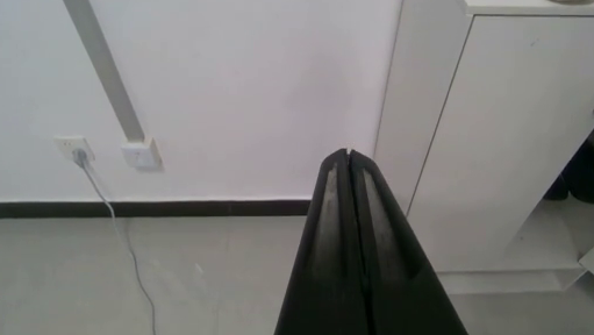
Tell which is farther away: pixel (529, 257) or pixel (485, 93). pixel (529, 257)
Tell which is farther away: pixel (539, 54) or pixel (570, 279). pixel (570, 279)
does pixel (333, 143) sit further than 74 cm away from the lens yes
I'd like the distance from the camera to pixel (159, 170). 109.1 cm
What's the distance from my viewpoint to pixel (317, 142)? 103.0 cm
